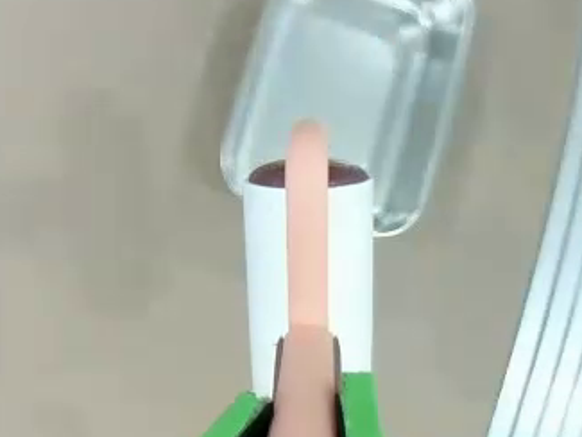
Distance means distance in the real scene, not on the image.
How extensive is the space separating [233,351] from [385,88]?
0.211 m

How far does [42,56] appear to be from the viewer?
41.1 cm

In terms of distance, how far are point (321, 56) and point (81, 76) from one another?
16.5 centimetres

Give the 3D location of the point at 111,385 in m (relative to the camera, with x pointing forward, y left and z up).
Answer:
(0.417, 0.121, -0.112)

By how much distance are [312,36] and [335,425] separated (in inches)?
13.82

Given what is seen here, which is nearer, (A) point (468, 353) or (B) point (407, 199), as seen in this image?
(B) point (407, 199)

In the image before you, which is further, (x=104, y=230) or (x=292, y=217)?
(x=104, y=230)

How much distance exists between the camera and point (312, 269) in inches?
6.90

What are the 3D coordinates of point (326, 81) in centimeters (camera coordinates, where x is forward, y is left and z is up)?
(44.3, -2.5, 9.5)

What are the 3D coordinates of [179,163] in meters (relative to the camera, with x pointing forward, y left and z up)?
(0.427, 0.074, 0.036)

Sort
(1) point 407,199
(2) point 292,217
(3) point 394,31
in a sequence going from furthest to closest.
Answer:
1. (3) point 394,31
2. (1) point 407,199
3. (2) point 292,217

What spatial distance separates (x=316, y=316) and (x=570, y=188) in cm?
54.6

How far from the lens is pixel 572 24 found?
1.575 feet

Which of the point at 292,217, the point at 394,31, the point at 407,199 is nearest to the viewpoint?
the point at 292,217

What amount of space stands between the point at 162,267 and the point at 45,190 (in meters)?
0.094

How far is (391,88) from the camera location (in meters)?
0.451

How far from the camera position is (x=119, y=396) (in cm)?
41.8

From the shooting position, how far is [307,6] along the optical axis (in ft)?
1.422

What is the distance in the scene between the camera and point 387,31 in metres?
0.451

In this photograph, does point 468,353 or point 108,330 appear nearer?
point 108,330

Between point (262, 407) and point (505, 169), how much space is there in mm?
376

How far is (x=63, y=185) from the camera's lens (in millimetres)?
413

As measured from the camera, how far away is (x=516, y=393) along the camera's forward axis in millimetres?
618
